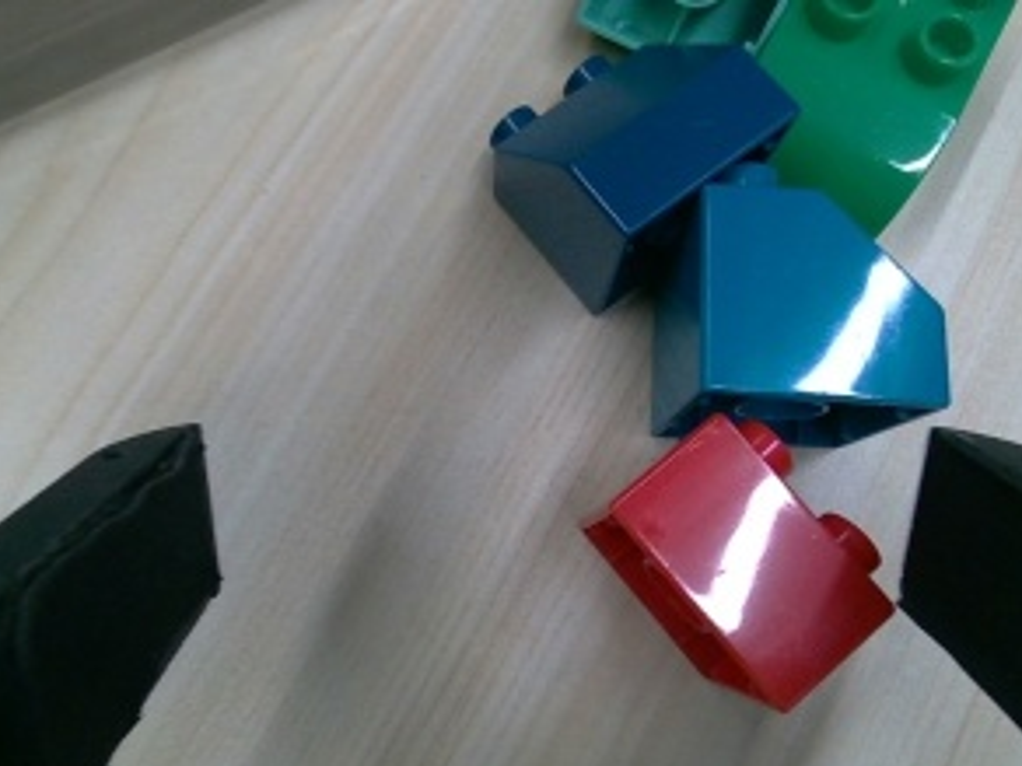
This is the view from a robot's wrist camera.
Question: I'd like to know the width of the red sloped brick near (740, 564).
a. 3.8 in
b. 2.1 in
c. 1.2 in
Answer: c

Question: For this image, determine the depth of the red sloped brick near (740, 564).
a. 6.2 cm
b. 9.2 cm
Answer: b

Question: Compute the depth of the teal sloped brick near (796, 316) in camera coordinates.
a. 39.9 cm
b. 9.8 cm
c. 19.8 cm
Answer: b

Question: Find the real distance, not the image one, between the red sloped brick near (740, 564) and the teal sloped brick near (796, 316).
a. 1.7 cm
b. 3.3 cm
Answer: b

